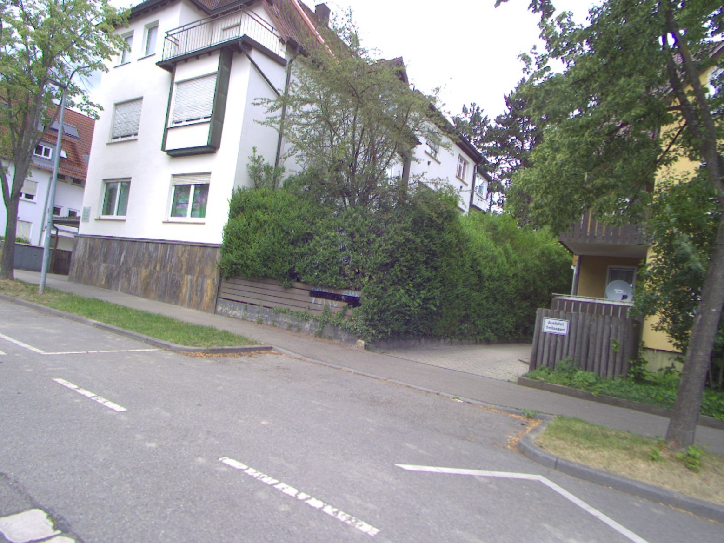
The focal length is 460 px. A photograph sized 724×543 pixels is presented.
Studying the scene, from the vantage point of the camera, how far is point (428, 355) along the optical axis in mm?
11784

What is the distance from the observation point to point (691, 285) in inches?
305

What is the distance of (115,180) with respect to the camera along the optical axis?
18.5 meters

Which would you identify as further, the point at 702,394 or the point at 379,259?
the point at 379,259

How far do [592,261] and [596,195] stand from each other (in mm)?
11604

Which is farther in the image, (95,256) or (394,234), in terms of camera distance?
(95,256)

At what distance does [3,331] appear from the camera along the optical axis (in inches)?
311

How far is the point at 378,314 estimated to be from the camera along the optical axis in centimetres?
1115

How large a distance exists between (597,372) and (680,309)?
6.00 feet

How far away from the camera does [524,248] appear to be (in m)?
24.4

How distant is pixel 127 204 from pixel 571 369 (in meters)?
16.3

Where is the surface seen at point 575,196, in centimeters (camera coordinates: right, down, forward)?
(281, -94, 613)

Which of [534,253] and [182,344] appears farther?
[534,253]

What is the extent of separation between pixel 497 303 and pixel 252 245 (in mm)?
10433

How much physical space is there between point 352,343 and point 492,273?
850 centimetres

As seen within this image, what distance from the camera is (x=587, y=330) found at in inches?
367

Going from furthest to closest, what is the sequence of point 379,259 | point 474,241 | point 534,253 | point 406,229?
1. point 534,253
2. point 474,241
3. point 406,229
4. point 379,259

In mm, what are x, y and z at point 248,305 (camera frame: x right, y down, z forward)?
(-3282, 946, 13197)

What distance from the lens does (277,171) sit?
14.9m

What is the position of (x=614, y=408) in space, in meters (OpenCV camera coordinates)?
(4.23, 2.22, 7.71)

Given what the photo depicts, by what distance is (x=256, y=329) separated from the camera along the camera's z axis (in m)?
11.9

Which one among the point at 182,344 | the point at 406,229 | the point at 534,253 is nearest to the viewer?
the point at 182,344

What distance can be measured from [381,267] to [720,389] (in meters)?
7.02
